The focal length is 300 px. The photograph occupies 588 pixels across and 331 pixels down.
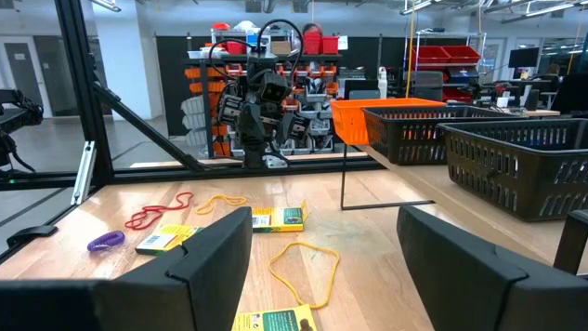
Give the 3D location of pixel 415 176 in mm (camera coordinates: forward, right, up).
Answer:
(305, 123, -11)

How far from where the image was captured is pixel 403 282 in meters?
0.375

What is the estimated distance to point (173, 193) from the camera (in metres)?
0.668

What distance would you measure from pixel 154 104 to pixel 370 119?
5.073 metres

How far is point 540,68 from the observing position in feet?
14.364

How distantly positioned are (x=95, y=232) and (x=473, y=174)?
55.5 cm

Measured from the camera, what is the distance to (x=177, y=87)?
4.128 metres

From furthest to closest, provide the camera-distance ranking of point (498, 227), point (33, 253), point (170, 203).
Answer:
point (170, 203), point (33, 253), point (498, 227)

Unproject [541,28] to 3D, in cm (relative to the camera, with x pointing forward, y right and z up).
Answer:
(446.6, 367.7, 203.8)

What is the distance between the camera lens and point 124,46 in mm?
4583

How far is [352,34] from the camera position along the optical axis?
4.577m

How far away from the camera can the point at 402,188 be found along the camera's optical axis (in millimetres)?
676

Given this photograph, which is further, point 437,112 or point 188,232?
point 188,232

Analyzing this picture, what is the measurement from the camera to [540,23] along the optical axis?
445.8cm

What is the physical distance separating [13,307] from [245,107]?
0.541 m

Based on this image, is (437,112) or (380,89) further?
(380,89)

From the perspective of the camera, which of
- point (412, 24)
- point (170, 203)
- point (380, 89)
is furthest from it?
point (412, 24)

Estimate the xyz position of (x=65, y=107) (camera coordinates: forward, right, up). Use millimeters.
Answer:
(4396, -3330, 845)

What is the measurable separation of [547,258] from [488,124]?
15.6 centimetres

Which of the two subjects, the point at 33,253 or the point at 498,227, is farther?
the point at 33,253

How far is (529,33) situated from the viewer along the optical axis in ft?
14.714

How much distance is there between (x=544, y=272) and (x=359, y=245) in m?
0.411

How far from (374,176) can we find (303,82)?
6.592 ft
